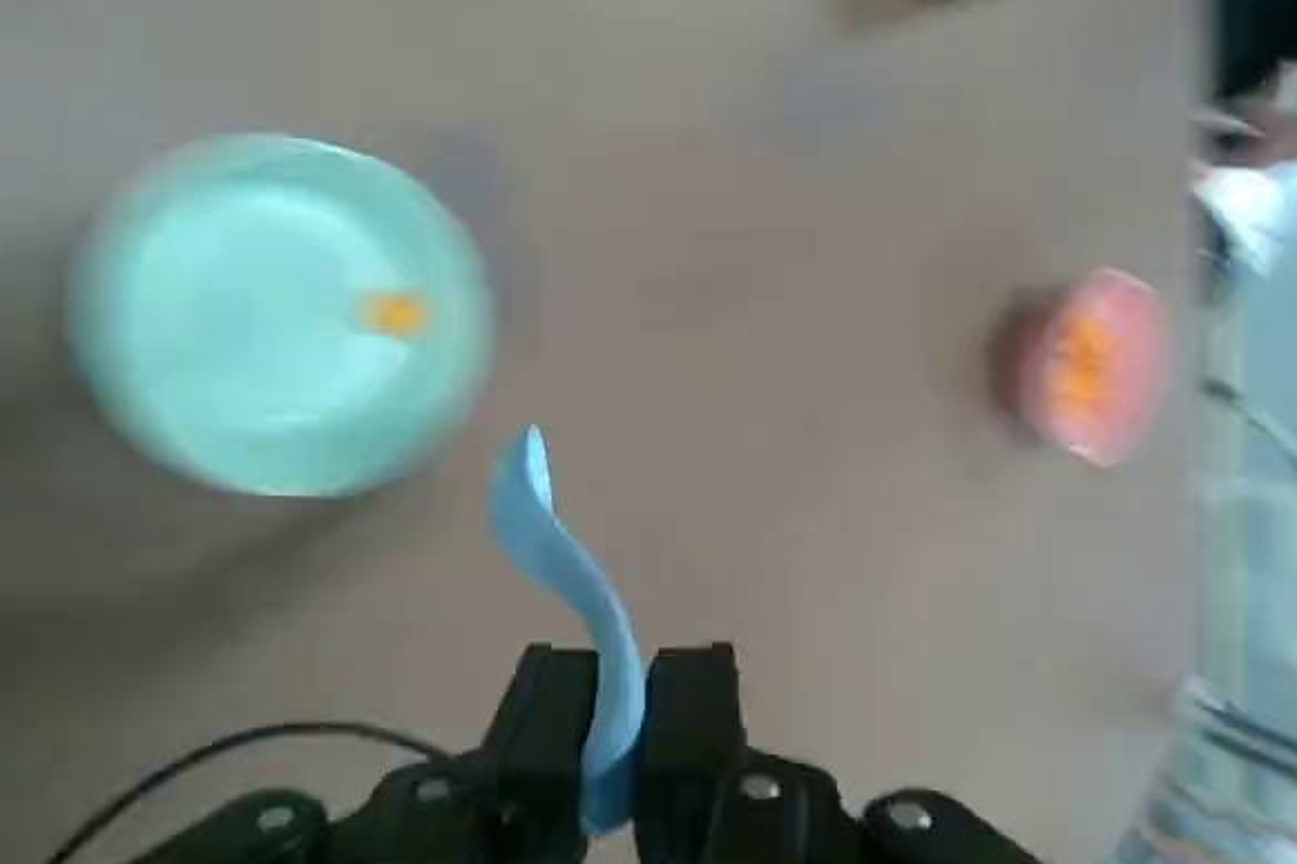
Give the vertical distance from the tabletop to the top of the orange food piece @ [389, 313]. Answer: Its top is 1.7 centimetres up.
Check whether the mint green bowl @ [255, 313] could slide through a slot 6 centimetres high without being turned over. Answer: yes
